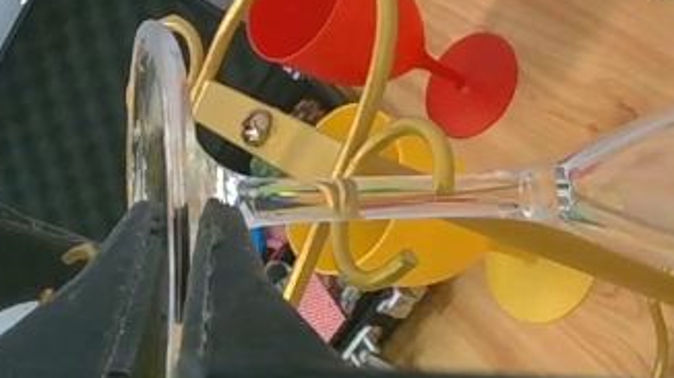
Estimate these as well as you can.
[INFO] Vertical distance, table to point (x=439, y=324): 0.000 m
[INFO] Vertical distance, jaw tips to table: 0.379 m
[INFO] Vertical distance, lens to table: 0.459 m
